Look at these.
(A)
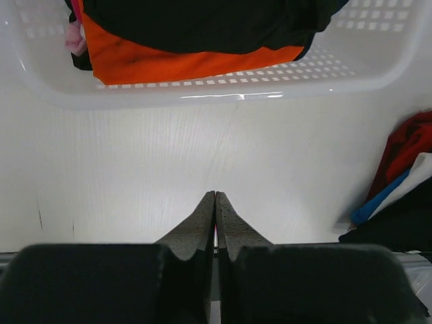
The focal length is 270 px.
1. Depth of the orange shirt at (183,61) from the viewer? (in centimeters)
21.8 cm
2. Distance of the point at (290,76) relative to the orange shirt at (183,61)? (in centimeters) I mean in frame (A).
10.5 cm
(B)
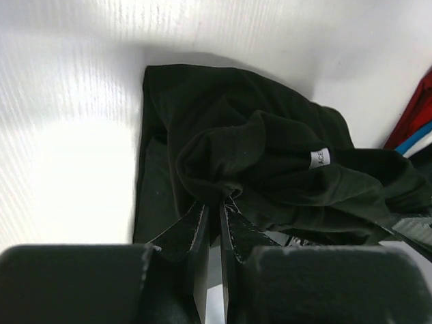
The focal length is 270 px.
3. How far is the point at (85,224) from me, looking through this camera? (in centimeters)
27.9 cm
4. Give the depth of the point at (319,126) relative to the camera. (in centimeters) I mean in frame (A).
39.5 cm
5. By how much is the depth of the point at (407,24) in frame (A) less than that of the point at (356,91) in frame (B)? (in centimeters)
9.0 cm
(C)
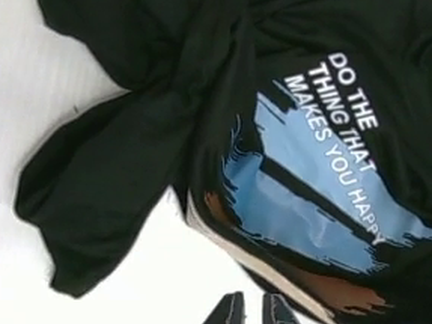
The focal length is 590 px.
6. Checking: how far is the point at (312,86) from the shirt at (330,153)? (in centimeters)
5.6 cm
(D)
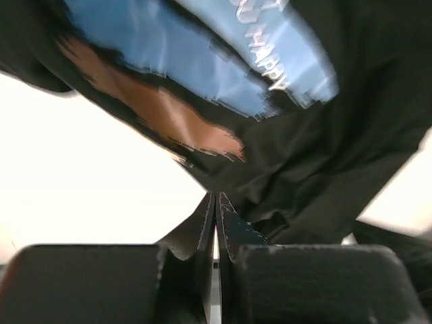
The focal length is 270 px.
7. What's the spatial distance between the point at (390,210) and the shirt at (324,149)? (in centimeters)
19.1 cm
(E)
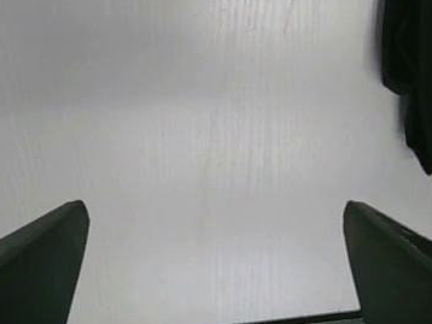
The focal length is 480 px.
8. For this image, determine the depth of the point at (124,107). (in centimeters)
33.3 cm
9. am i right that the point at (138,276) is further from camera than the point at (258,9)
Yes
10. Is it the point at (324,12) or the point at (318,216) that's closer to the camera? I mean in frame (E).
The point at (324,12)
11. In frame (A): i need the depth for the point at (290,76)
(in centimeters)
25.4 cm
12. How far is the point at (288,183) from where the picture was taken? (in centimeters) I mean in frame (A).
44.0 cm
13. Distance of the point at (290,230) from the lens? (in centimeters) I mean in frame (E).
39.6 cm
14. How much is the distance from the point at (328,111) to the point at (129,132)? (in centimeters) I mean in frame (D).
18.3 cm
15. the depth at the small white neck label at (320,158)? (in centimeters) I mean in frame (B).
17.4 cm
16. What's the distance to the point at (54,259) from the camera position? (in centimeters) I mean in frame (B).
3.2 cm
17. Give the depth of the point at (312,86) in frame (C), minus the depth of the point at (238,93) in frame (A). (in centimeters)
19.1 cm
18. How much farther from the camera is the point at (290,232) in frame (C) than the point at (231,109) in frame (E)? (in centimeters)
10.8 cm
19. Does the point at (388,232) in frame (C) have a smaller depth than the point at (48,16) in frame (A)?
No
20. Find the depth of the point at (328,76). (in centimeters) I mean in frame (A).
25.7 cm
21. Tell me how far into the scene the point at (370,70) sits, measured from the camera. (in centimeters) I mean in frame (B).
33.2 cm
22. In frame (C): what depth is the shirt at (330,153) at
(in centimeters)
45.1 cm
